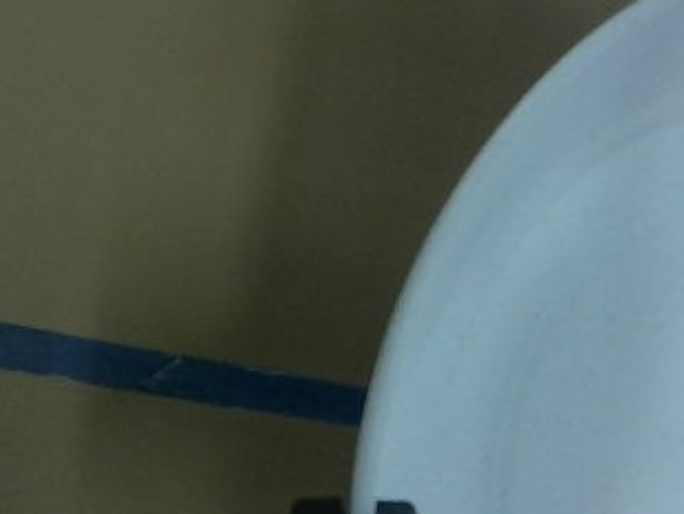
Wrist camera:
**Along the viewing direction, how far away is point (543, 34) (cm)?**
26.2cm.

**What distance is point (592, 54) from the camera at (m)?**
0.170m.

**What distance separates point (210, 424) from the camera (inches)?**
9.5in.

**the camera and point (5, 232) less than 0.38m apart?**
Yes.

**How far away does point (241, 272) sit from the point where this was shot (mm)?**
241mm.

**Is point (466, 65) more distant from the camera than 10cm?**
Yes.

